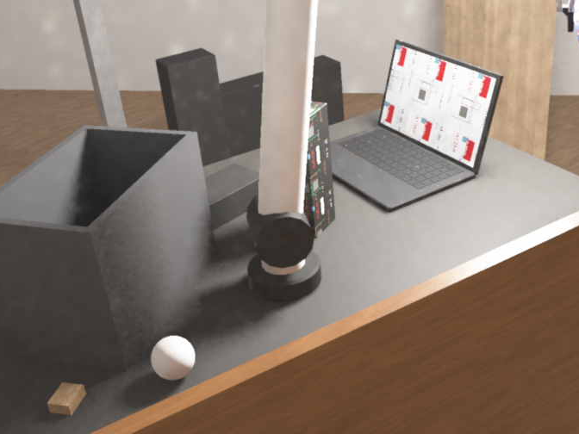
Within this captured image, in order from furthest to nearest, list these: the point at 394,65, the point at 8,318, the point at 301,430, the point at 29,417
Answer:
1. the point at 394,65
2. the point at 8,318
3. the point at 29,417
4. the point at 301,430

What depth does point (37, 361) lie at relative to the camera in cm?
107.9

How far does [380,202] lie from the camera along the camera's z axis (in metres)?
1.354

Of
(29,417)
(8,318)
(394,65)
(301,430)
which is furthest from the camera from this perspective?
(394,65)

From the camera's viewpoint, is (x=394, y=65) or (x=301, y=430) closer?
(x=301, y=430)

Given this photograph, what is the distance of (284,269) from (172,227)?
6.91 inches

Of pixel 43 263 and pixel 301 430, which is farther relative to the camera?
pixel 43 263

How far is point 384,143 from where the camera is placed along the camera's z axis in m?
1.563

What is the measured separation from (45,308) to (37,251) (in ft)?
0.311

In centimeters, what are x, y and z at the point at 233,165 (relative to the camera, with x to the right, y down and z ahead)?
(-10.6, -9.7, 144.8)

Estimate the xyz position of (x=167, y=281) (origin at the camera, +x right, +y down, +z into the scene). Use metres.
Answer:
(-0.178, 0.094, 1.127)

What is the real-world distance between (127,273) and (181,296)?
0.168 meters

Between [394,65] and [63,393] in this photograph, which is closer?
[63,393]

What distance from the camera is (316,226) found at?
1.284m

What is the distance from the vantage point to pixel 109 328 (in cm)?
100.8

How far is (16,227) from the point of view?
38.19 inches

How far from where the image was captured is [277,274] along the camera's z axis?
1.146 meters

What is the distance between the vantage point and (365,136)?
5.253 ft

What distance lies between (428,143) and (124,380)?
785 mm

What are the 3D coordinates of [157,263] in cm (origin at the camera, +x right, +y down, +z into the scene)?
(-18.7, 6.5, 109.3)

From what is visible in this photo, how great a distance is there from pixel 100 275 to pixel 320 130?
44.8 cm

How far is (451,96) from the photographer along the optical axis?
4.775ft

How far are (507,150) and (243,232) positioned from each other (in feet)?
1.853
